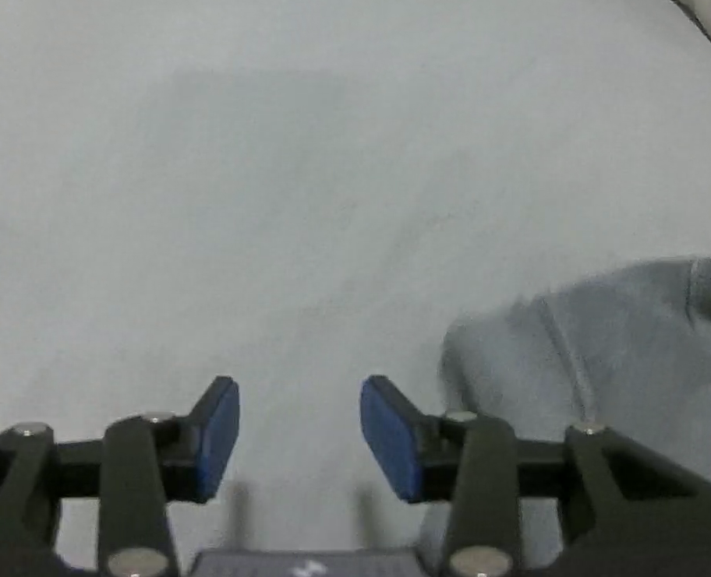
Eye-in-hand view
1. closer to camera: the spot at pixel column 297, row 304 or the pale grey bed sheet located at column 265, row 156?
The spot at pixel column 297, row 304 is closest.
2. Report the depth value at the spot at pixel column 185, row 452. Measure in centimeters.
Approximately 9.6cm.
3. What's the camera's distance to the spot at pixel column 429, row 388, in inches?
About 9.2in.
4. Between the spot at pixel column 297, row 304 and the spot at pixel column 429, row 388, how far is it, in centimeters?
Somewhere around 7.3cm.
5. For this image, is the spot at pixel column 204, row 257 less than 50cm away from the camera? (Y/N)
Y
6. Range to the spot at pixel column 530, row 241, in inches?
Looks like 12.5in.
